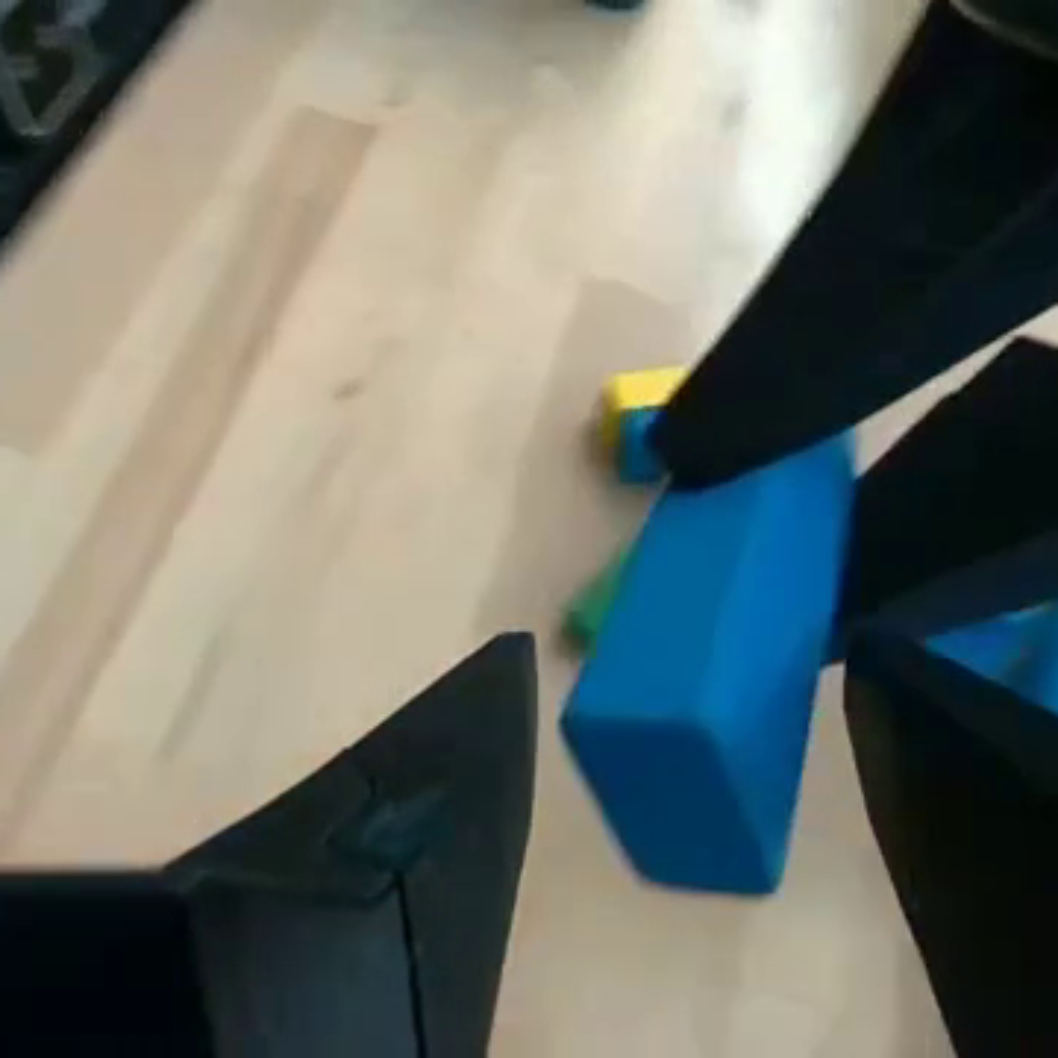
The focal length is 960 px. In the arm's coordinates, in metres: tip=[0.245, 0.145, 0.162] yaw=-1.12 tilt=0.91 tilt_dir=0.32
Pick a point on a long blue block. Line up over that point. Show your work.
Long blue block: pixel (686, 721)
Going straight down, the gripper lands at: (685, 688)
Gap right in the image ~ -0.007 m
Gap up in the image ~ -0.013 m
Image right, in the arm's axes = (cos(yaw), sin(yaw)) = (cos(-1.12), sin(-1.12)) = (0.436, -0.900)
Image up, in the arm's axes = (-sin(yaw), cos(yaw)) = (0.900, 0.436)
Move = gap right * image right + gap up * image up = -0.007 * (0.436, -0.900) + (-0.013) * (0.900, 0.436) = (-0.015, 0.001) m
New position = tip + move = (0.245, 0.145) + (-0.015, 0.001) = (0.230, 0.146) m
Length of the move = sqrt((-0.015)**2 + 0.001**2) = 0.015 m
Already lined up (within 0.02 m)? 0.015 < 0.02, so yes
